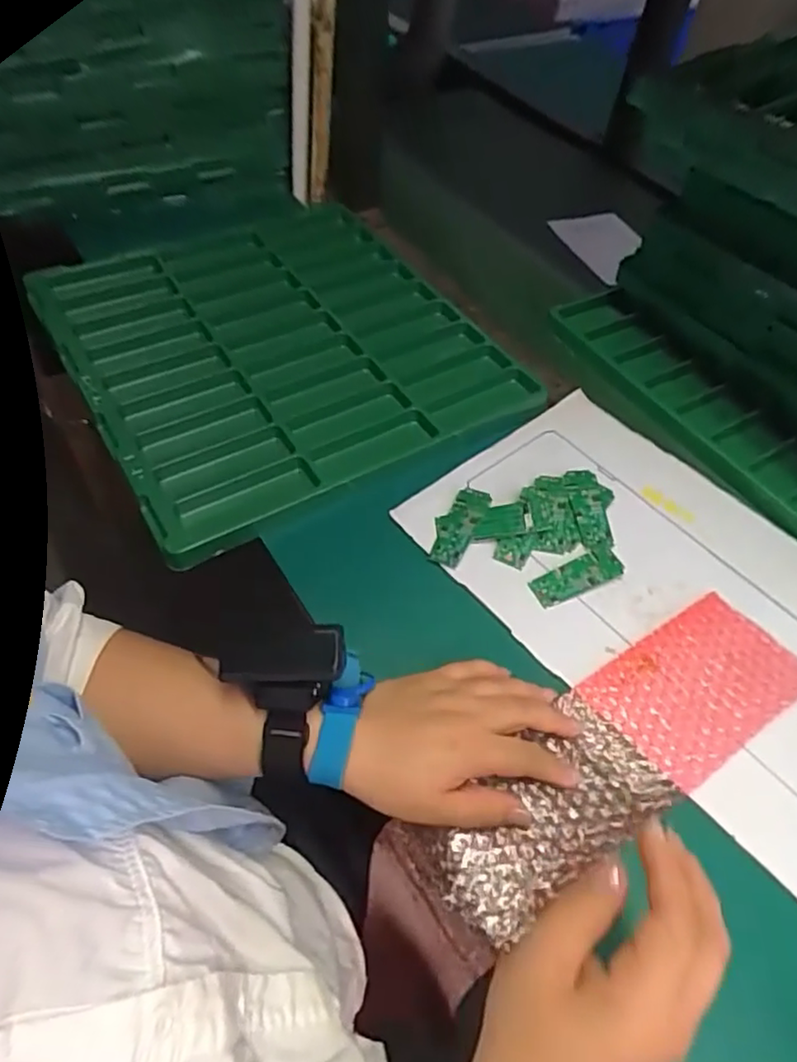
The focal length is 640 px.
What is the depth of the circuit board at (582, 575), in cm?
48.4
